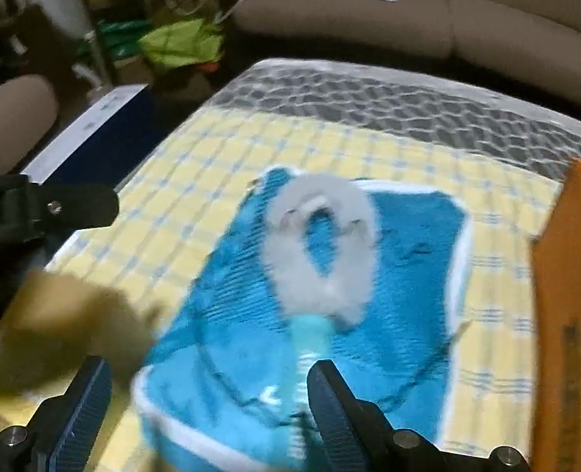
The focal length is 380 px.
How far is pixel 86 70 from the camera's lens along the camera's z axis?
3.133 ft

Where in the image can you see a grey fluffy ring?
[359,225]

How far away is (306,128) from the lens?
1.258 ft

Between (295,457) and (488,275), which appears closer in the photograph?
(295,457)

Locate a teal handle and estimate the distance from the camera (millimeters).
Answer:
(310,335), 192 millimeters

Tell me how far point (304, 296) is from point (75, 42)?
1266 mm

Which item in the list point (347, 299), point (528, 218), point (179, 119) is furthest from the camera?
point (179, 119)

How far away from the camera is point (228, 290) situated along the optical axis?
0.24 metres

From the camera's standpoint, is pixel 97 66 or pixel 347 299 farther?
pixel 97 66

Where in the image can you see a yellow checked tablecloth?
(494, 200)

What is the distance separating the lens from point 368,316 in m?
0.21

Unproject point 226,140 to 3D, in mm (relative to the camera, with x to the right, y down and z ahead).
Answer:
(-63, -99, 374)

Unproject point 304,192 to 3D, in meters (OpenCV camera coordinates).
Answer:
(0.010, -0.030, 0.264)

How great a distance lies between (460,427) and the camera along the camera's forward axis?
6.92 inches

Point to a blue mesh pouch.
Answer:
(219,323)

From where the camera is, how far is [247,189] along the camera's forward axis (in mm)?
318

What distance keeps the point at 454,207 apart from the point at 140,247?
9.23 inches

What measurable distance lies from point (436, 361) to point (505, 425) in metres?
0.07

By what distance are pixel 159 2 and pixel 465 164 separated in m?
1.17

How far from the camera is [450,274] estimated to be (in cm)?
21.5

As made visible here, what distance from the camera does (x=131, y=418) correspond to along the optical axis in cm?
18.5

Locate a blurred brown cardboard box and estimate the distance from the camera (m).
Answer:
(54, 317), 0.166 m
